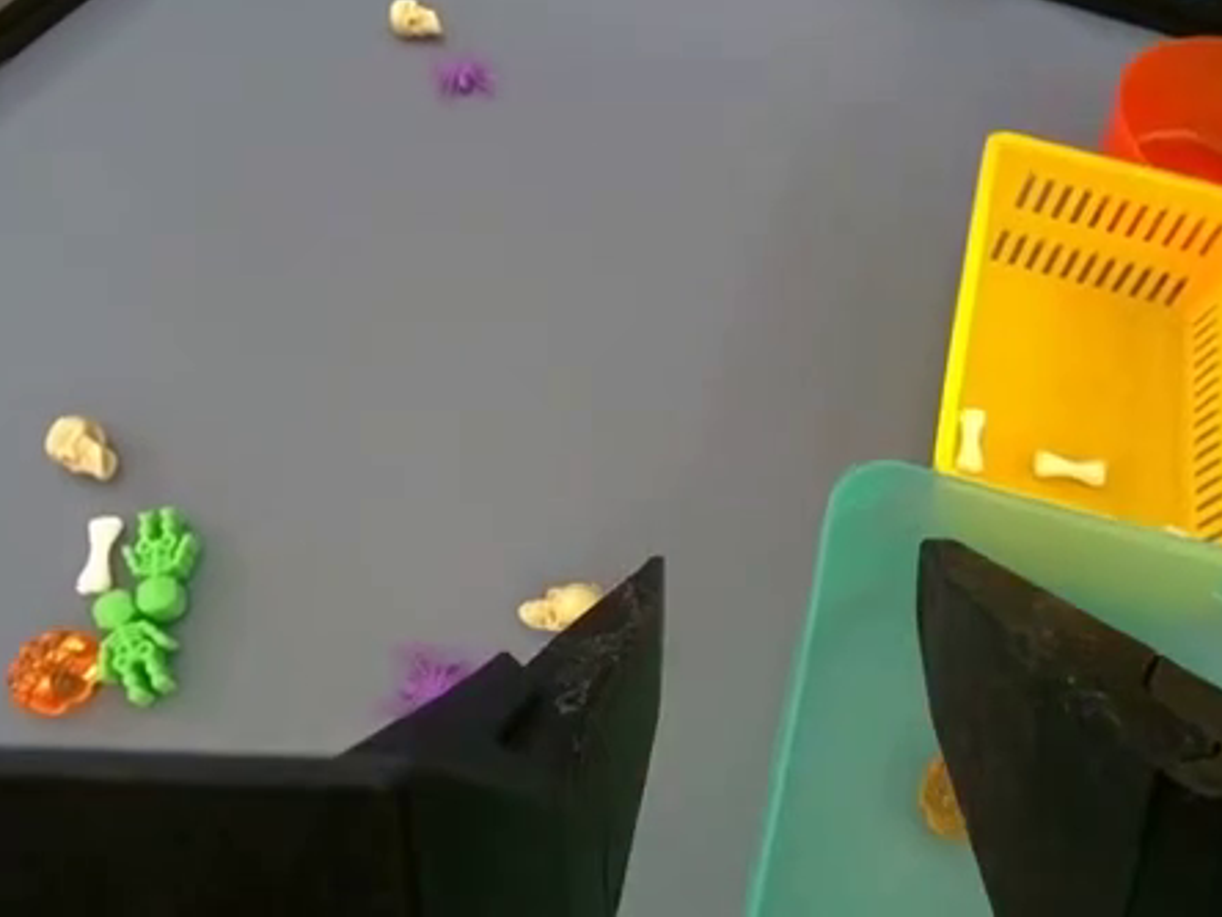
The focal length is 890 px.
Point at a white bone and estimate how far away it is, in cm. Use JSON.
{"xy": [108, 527], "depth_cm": 27.5}
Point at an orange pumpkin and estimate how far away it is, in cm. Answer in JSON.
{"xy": [53, 670], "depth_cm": 24.9}
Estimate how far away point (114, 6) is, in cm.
40.5
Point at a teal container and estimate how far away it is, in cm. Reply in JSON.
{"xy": [854, 863], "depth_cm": 24.7}
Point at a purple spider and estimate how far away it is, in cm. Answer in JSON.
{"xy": [463, 75], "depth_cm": 39.7}
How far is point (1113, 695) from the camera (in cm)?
6.6
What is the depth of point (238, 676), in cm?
25.9
